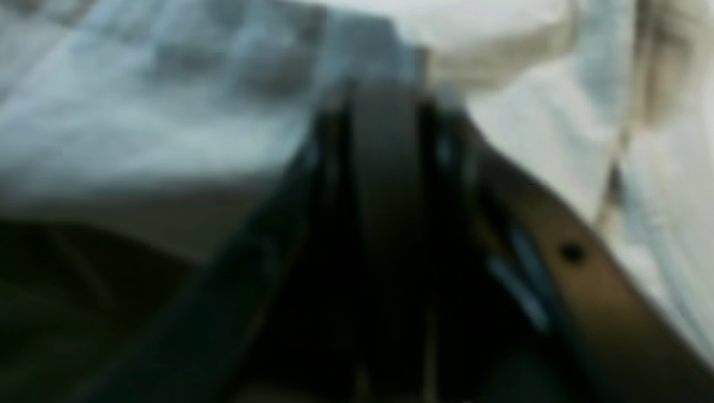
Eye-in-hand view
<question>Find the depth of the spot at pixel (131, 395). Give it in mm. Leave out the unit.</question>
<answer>66</answer>
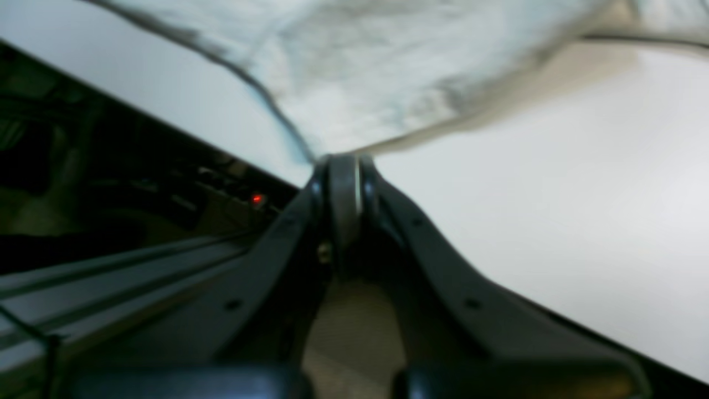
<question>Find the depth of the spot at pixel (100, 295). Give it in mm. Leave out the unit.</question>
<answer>168</answer>
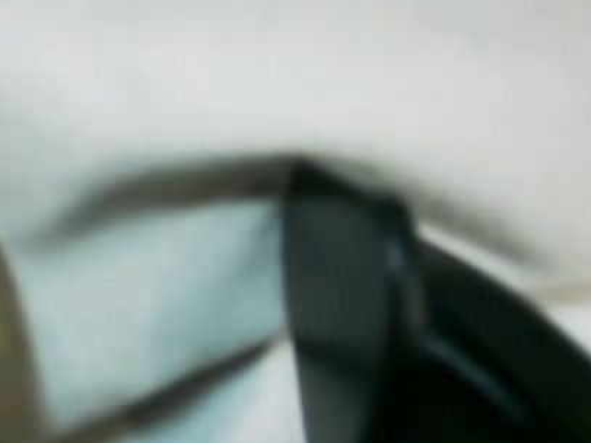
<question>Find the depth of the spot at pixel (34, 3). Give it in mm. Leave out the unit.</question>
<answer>119</answer>
